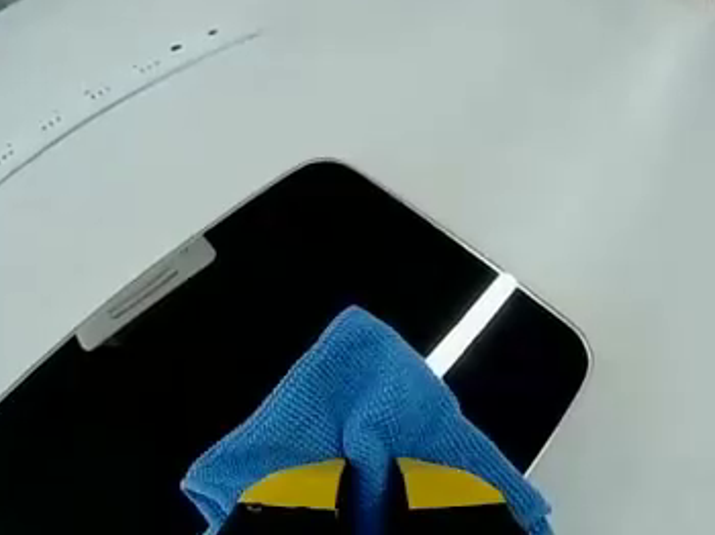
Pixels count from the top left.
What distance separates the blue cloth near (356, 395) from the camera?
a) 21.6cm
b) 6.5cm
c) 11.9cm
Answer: c
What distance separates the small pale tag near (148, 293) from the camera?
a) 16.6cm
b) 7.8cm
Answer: a
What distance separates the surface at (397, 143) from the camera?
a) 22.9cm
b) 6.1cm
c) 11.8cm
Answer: a
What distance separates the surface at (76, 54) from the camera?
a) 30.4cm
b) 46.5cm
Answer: a
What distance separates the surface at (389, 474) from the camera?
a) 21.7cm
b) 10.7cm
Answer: b
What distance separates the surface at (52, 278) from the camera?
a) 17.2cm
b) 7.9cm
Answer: a
